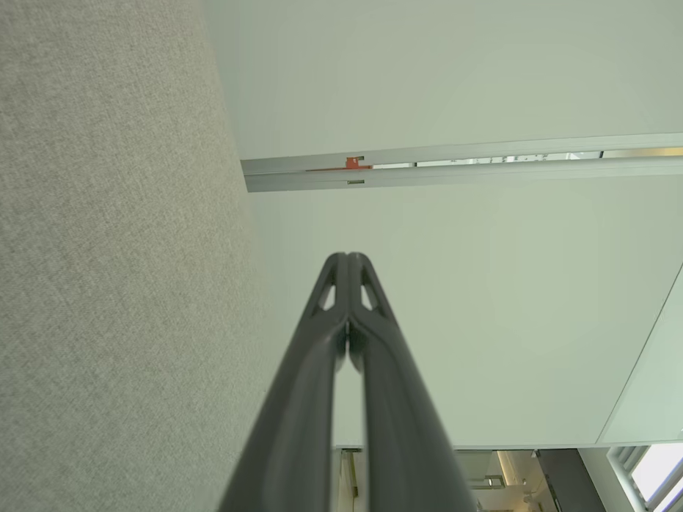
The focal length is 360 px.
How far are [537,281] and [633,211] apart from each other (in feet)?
0.729

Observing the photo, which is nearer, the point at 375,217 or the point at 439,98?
the point at 439,98

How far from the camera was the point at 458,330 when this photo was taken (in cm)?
87.2

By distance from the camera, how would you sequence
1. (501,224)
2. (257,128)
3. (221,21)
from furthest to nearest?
1. (501,224)
2. (257,128)
3. (221,21)

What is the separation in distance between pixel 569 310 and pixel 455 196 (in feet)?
1.329

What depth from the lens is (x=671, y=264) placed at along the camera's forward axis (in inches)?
29.46

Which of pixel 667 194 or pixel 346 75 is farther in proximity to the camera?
pixel 667 194

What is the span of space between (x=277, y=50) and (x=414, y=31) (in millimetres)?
222

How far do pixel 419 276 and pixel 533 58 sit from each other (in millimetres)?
454

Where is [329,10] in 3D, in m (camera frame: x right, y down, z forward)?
(-0.018, -0.383, 0.541)

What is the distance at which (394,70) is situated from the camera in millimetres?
582

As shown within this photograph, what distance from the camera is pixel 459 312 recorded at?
2.767 feet

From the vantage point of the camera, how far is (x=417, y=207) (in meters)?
0.713

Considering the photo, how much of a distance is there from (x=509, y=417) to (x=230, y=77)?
1.098 metres

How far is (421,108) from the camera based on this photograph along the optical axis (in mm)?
612

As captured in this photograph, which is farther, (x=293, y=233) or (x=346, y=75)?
(x=293, y=233)

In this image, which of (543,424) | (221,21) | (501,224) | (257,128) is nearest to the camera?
(221,21)

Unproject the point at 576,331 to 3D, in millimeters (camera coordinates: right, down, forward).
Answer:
(558, 178, 854)

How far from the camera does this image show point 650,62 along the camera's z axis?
1.868ft

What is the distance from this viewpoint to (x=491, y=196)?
69.1 cm

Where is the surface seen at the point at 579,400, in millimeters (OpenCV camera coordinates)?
(646, 394, 980)

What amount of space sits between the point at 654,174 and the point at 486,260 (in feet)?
1.094

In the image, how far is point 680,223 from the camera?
697 millimetres
